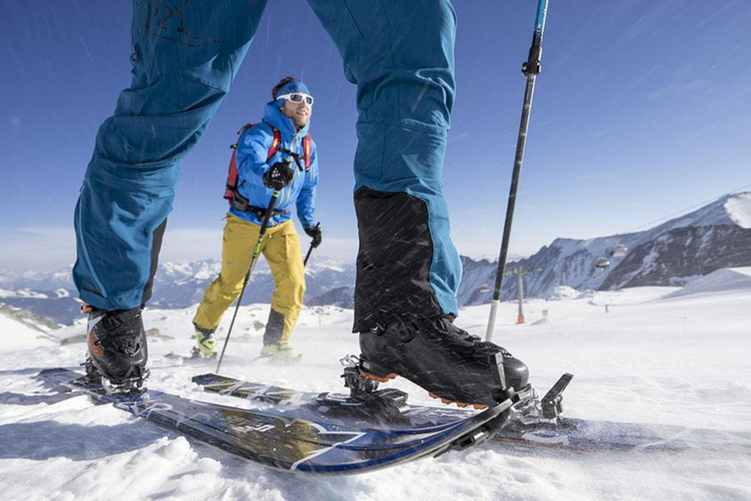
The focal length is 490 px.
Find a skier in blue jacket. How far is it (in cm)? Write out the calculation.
Position in the image: (249, 205)
Edges: (261, 354), (292, 78)
Apparent size = √((292 − 261)² + (354 − 78)²) = 278 px
Real size ≈ 159.9 cm
Depth = focal length × real size / apparent size = 490 × 159.9 / 278 = 281.8 cm
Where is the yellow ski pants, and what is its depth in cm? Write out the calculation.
Position in the image: (240, 263)
Edges: (198, 326), (296, 236)
Apparent size = √((296 − 198)² + (326 − 236)²) = 133 px
Real size ≈ 77.3 cm
Depth = focal length × real size / apparent size = 490 × 77.3 / 133 = 284.8 cm
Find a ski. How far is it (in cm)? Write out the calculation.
Position in the image: (289, 432)
Edges: (39, 377), (489, 435)
Apparent size = √((489 − 39)² + (435 − 377)²) = 454 px
Real size ≈ 98.1 cm
Depth = focal length × real size / apparent size = 490 × 98.1 / 454 = 105.9 cm
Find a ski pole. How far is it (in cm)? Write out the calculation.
Position in the image: (249, 270)
Edges: (216, 372), (277, 190)
Apparent size = √((277 − 216)² + (372 − 190)²) = 192 px
Real size ≈ 104.9 cm
Depth = focal length × real size / apparent size = 490 × 104.9 / 192 = 267.7 cm
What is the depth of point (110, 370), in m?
1.328
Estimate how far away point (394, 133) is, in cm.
102.3
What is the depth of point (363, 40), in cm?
105.2
